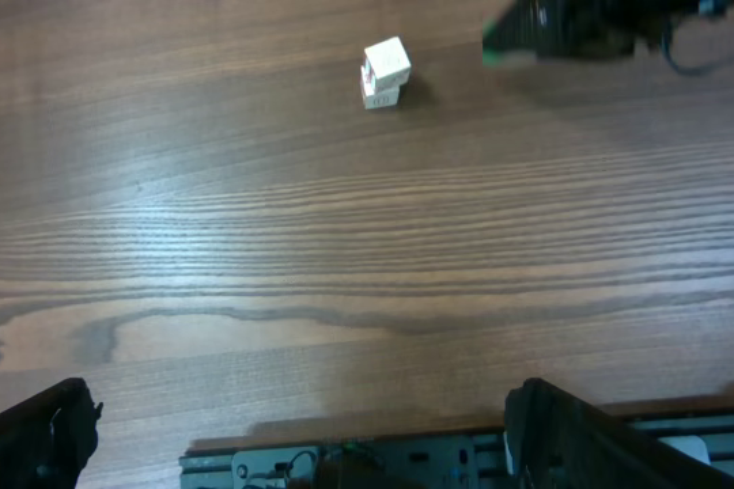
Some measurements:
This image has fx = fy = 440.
To center the cube at (388, 65) on the tool axis, the gripper moves 65 mm to the right and 46 mm up.
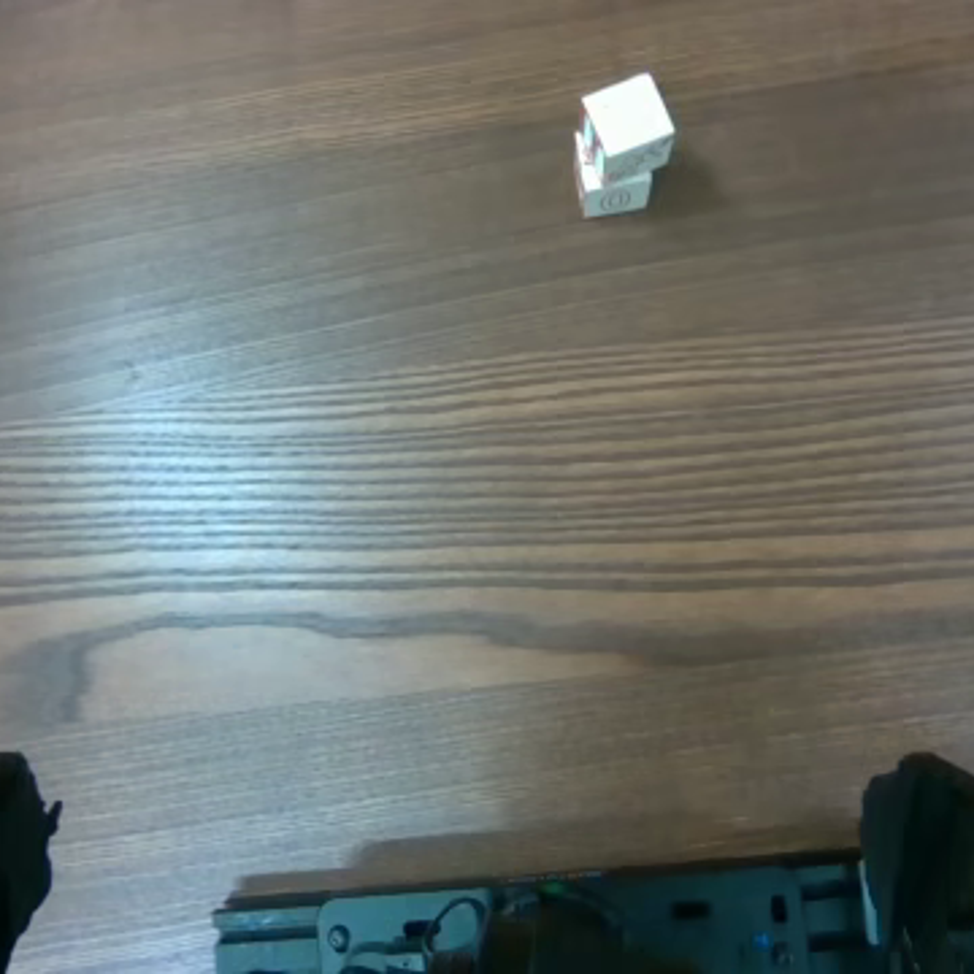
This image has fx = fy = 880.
To center the cube at (623, 123) on the tool axis, the gripper moves 63 mm to the right and 49 mm up.
